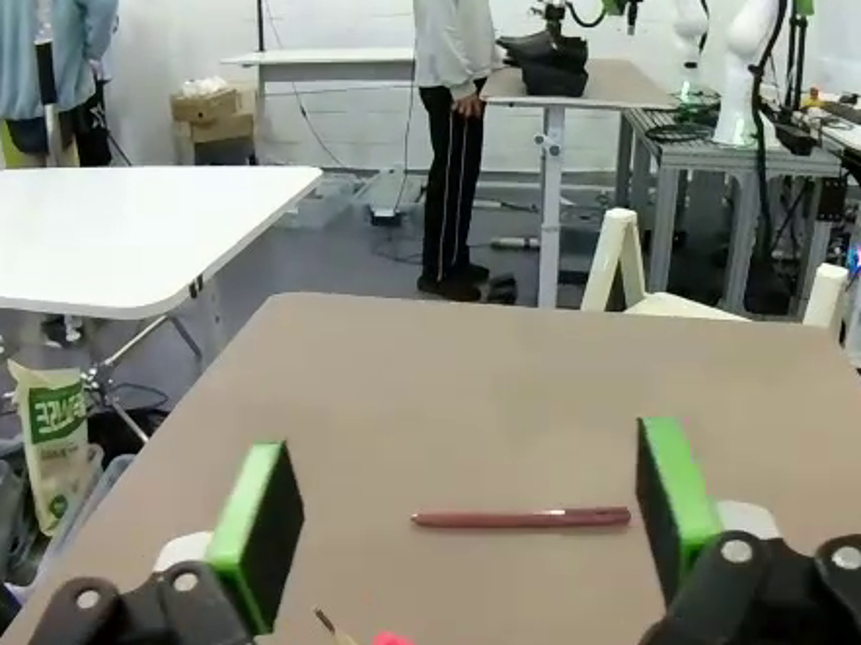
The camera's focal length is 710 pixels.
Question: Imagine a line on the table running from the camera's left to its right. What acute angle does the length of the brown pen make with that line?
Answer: 3°

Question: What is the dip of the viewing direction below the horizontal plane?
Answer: 28°

